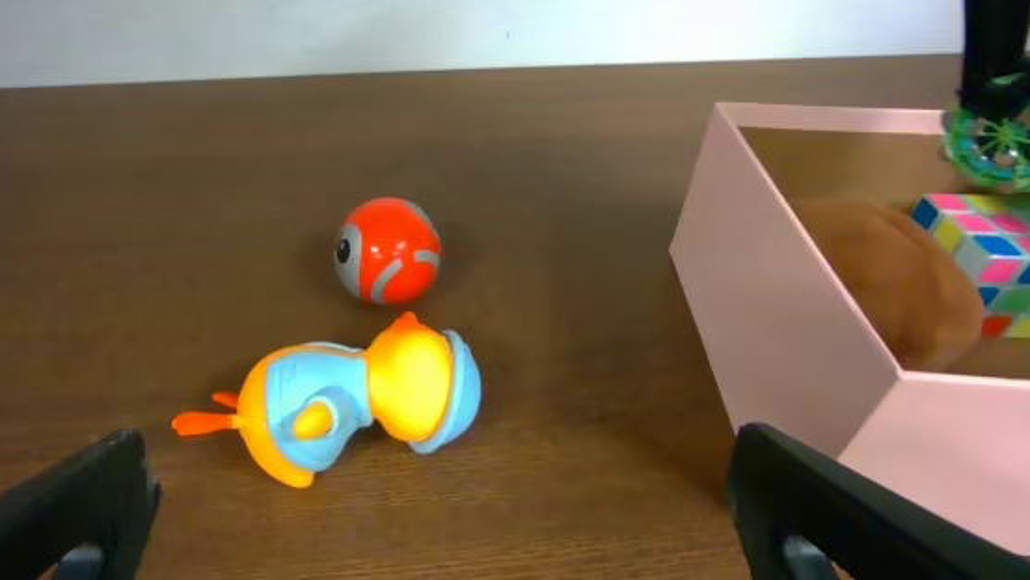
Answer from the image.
Would the left-right distance between the red ball and the colourful cube near [986, 226] start shrinking if the red ball rolled toward the right of the picture?
Options: yes | no
yes

If this photo were mirrored top-to-bottom, would the colourful cube near [986, 226] appear on the right or left of the red ball?
Options: left | right
right

